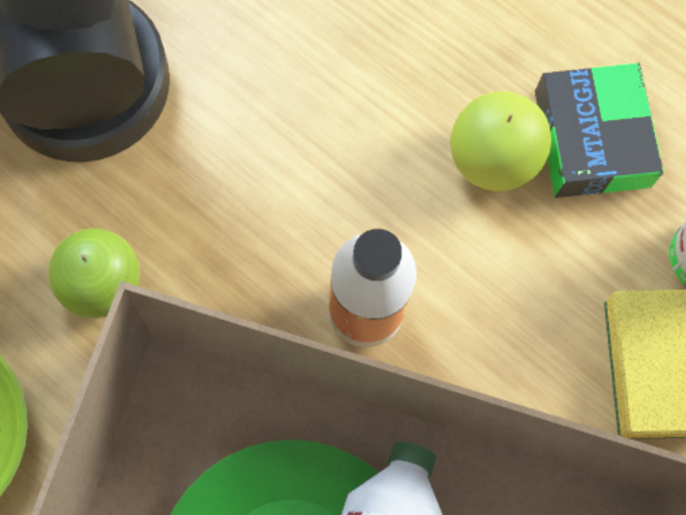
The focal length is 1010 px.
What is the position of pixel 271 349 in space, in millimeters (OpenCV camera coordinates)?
(-47, 60, 661)

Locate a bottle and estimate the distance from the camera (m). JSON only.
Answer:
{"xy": [371, 287], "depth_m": 0.638}

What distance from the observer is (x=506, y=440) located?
700 millimetres

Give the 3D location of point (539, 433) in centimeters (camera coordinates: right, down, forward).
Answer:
(12.5, 11.2, 64.8)

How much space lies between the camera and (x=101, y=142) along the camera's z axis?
2.474ft

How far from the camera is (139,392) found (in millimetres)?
723

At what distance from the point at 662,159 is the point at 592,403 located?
200mm

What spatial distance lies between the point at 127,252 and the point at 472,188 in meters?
0.266

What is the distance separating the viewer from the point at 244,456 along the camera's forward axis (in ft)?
2.282

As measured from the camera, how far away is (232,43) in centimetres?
81.8

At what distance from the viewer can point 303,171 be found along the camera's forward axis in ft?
2.576

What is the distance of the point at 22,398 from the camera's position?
698 mm

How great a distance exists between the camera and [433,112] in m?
0.804
